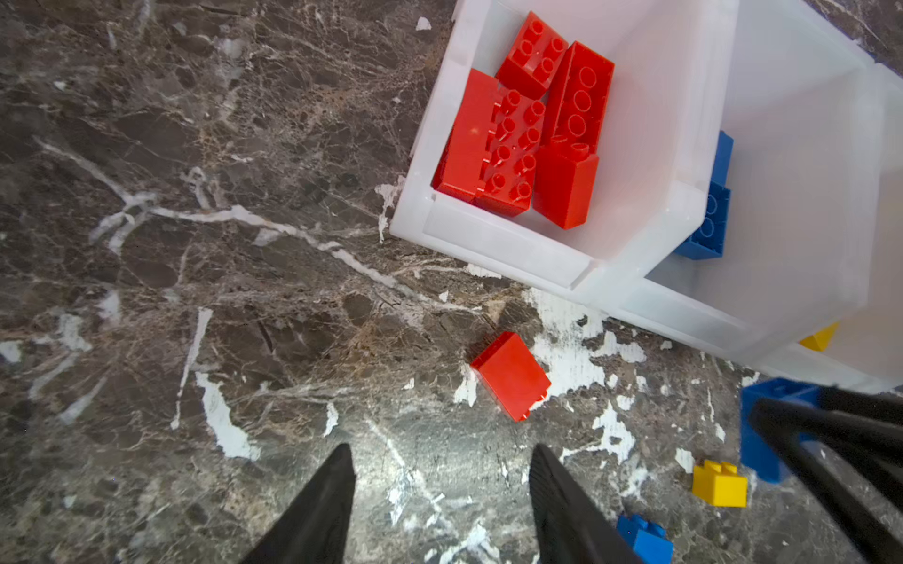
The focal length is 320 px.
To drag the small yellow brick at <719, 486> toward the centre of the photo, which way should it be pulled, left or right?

left

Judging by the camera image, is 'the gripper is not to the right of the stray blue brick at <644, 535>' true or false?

true

